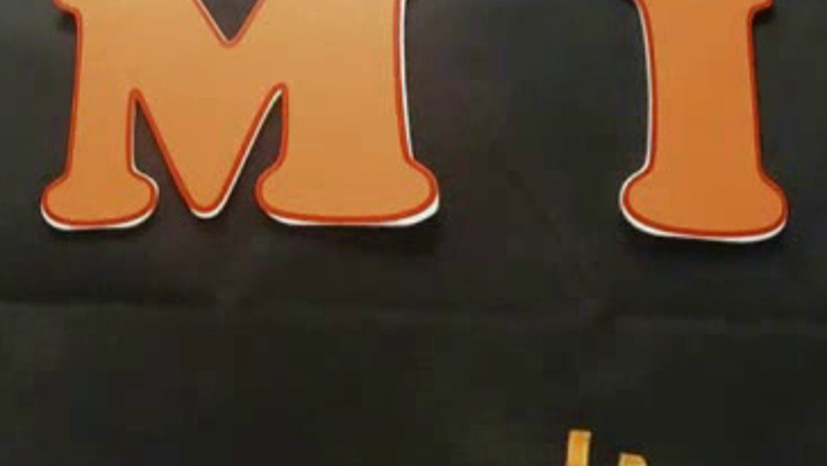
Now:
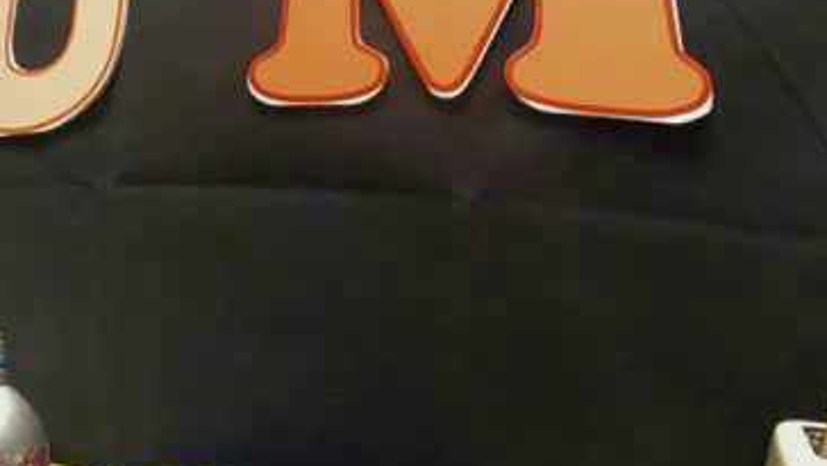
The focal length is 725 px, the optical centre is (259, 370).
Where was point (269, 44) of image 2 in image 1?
[58, 171]
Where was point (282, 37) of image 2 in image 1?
[69, 165]
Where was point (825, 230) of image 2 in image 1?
[555, 305]
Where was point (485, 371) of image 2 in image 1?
[253, 453]
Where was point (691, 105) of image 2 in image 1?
[418, 207]
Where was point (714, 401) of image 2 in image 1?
[461, 465]
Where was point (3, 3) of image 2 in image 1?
out of view
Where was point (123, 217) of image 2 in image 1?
out of view
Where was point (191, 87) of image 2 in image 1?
out of view
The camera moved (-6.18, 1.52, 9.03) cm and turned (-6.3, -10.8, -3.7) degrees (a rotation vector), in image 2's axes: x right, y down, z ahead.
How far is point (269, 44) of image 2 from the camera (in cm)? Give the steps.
In image 1: (58, 171)
Lens distortion: too large to triangulate
Depth by eye ~ 55.6 cm
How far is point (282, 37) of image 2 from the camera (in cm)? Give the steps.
In image 1: (69, 165)
Lens distortion: too large to triangulate
Depth by eye ~ 54.8 cm
